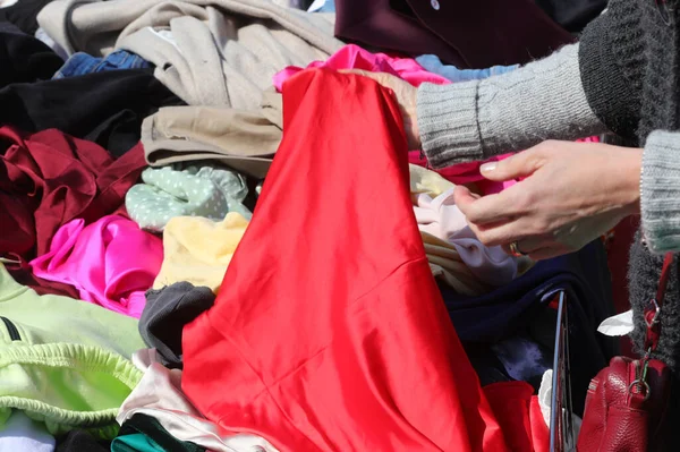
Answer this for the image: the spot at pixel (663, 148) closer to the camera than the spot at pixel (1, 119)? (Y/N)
Y.
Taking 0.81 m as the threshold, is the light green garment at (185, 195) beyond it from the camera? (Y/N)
Y.
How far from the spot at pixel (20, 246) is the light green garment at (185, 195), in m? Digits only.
0.19
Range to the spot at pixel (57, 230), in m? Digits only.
1.39
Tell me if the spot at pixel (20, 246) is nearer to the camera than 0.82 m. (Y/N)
N.
